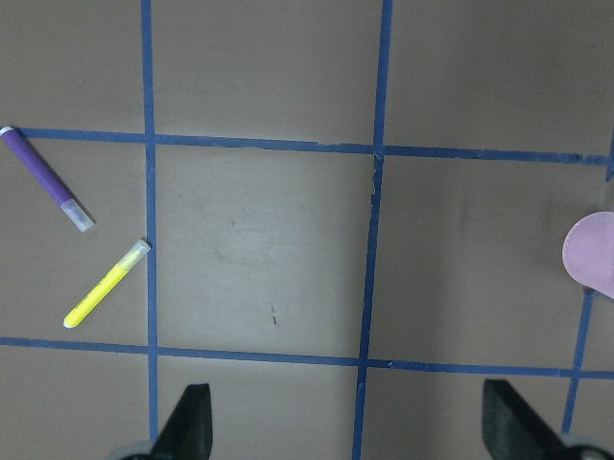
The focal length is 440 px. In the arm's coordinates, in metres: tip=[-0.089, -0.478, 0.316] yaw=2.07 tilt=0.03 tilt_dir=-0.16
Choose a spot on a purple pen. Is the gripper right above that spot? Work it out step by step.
Purple pen: at (41, 172)
Where the gripper would land: (329, 243)
Offset right in the image ≈ -0.302 m
Offset up in the image ≈ 0.083 m
Image right, in the arm's axes = (cos(yaw), sin(yaw)) = (cos(2.07), sin(2.07)) = (-0.479, 0.878)
Image up, in the arm's axes = (-sin(yaw), cos(yaw)) = (-0.878, -0.479)
Move = offset right × image right + offset up × image up = -0.302 × (-0.479, 0.878) + 0.083 × (-0.878, -0.479) = (0.072, -0.305) m
Goal = tip + move = (-0.089, -0.478) + (0.072, -0.305) = (-0.017, -0.783) m
Length of the move = √(0.072² + (-0.305)²) = 0.313 m
Lined up (within 0.02 m)? 0.313 ≥ 0.02, so no
